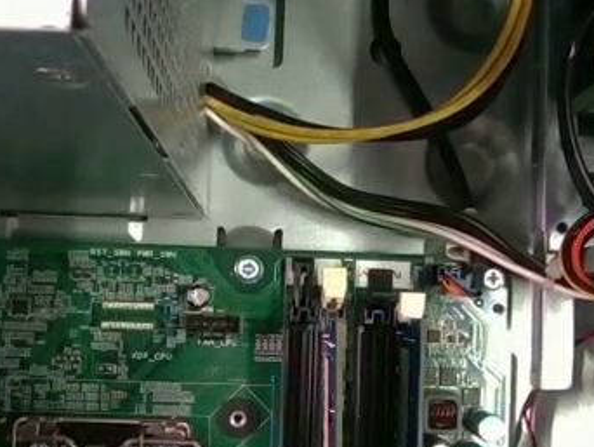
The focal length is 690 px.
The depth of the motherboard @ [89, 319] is 19.8 cm.
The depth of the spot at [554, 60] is 22.1 cm.
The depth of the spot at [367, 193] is 20.4 cm.
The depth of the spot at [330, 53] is 22.1 cm.
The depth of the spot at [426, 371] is 20.0 cm.
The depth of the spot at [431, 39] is 22.4 cm.
